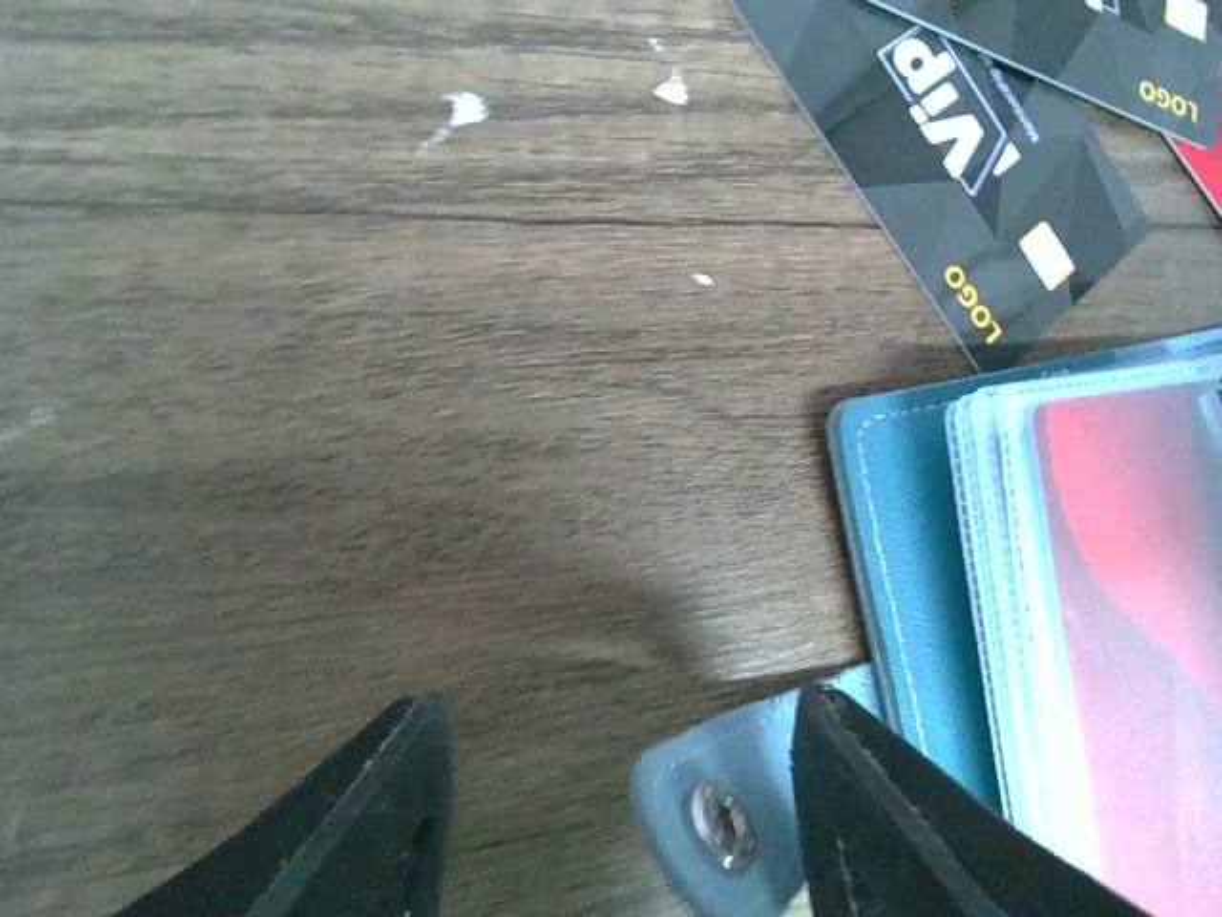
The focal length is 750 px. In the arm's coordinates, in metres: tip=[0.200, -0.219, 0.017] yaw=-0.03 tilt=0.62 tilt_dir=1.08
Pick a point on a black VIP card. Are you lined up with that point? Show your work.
Black VIP card: at (986, 176)
Where the gripper would land if lowered vertically: (600, 720)
Offset right in the picture: about 0.072 m
Offset up in the picture: about 0.090 m
Picture right, in the arm's axes = (cos(yaw), sin(yaw)) = (cos(-0.03), sin(-0.03)) = (1.000, -0.030)
Picture up, in the arm's axes = (-sin(yaw), cos(yaw)) = (0.030, 1.000)
Move = offset right * picture right + offset up * picture up = 0.072 * (1.000, -0.030) + 0.090 * (0.030, 1.000) = (0.075, 0.088) m
Target = tip + move = (0.200, -0.219) + (0.075, 0.088) = (0.275, -0.131) m
Length of the move = sqrt(0.075^2 + 0.088^2) = 0.116 m
Lined up (within 0.02 m)? 0.116 >= 0.02, so no
